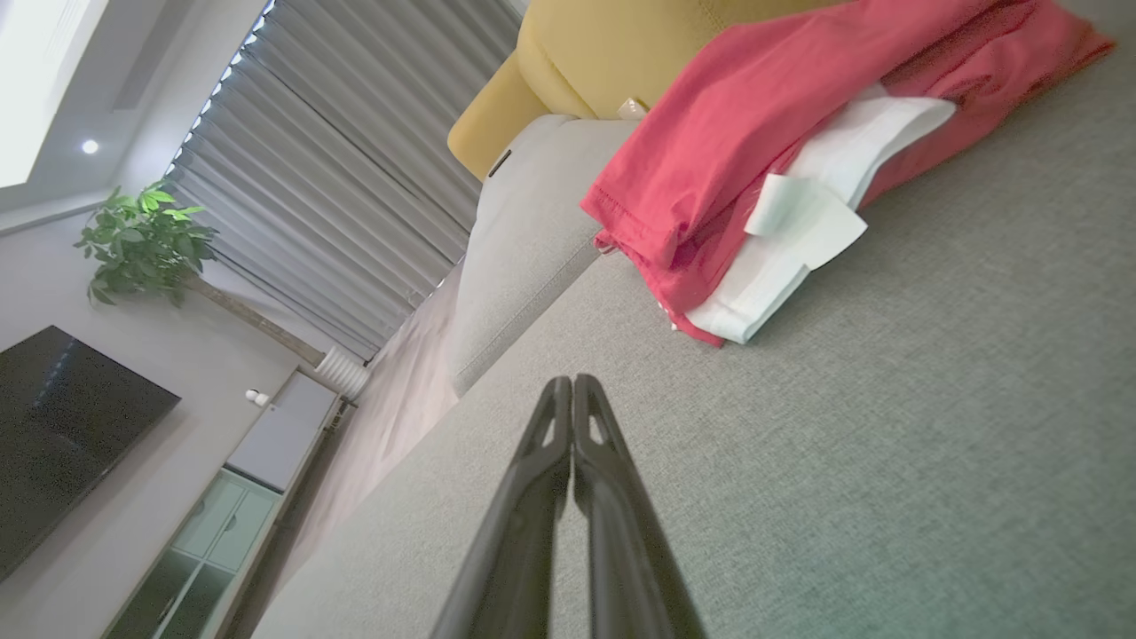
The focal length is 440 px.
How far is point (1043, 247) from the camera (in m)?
0.14
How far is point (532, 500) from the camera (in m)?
0.07
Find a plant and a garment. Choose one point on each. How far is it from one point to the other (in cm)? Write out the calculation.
Plant: pixel (145, 240), depth ≈ 259.4 cm
Garment: pixel (753, 152), depth ≈ 19.0 cm
Gap in the image plane ≈ 275.4 cm
Depth gap = 259.4 - 19.0 = 240.4 cm
Total distance = √(gap in the image plane² + depth gap²) = √(275.4² + 240.4²) = 365.6 cm
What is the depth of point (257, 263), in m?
3.62
